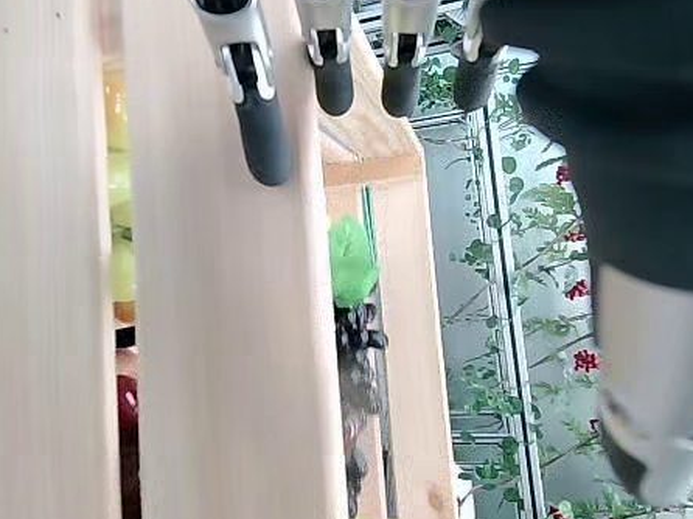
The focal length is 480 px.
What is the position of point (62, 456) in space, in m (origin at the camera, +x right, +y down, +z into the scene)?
(-0.106, 0.074, 0.191)

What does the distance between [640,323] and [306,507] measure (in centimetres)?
12.6

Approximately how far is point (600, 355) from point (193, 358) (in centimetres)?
13.0

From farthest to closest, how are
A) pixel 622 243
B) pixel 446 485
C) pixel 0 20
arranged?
pixel 446 485
pixel 0 20
pixel 622 243

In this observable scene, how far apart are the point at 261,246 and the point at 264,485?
3.05 inches

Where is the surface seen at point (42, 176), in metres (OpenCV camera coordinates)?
(-0.124, -0.034, 0.209)

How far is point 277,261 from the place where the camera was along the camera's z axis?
0.158 m

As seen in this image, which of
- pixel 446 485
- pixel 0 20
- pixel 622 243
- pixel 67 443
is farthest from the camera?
pixel 446 485

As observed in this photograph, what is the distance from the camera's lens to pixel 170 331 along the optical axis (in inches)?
6.87

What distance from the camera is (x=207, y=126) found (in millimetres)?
182

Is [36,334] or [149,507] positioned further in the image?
[36,334]

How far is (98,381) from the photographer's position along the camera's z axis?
19.0 centimetres

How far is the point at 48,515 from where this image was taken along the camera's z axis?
0.626ft

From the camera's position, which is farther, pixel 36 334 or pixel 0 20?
pixel 0 20

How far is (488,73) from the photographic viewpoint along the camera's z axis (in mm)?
130

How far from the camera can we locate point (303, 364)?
5.85 inches

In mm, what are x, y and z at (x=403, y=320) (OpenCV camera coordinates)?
(52, 56, 435)

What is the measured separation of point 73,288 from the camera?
0.651 ft

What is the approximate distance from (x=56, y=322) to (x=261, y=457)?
0.337 ft

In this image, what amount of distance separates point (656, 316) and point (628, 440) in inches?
0.99

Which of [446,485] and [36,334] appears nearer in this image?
[36,334]

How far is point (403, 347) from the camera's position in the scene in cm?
43.3

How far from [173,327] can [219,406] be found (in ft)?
0.111
